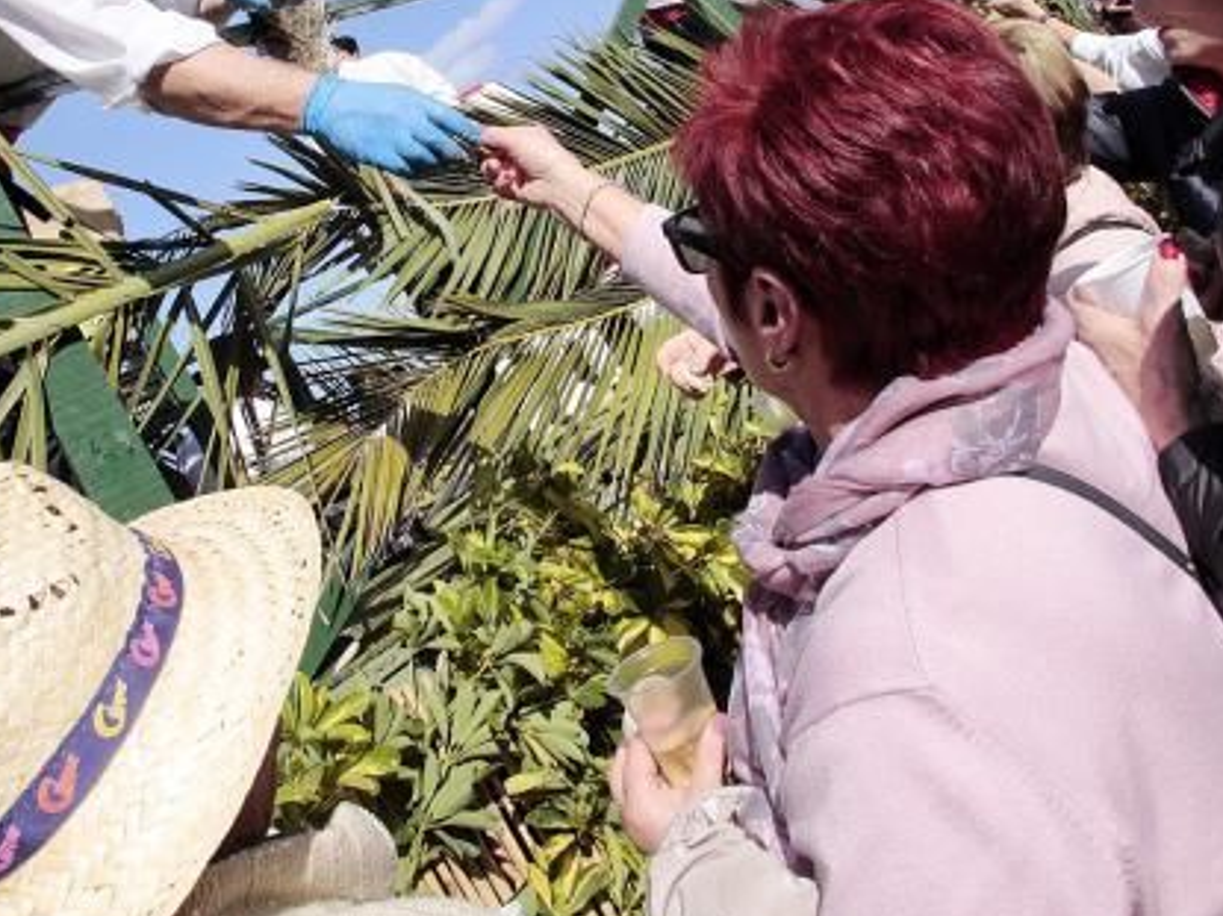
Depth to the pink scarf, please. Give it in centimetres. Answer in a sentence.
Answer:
The depth at the pink scarf is 87.9 centimeters.
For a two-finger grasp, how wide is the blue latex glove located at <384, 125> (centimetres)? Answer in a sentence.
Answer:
The blue latex glove located at <384, 125> is roughly 8.8 centimeters across.
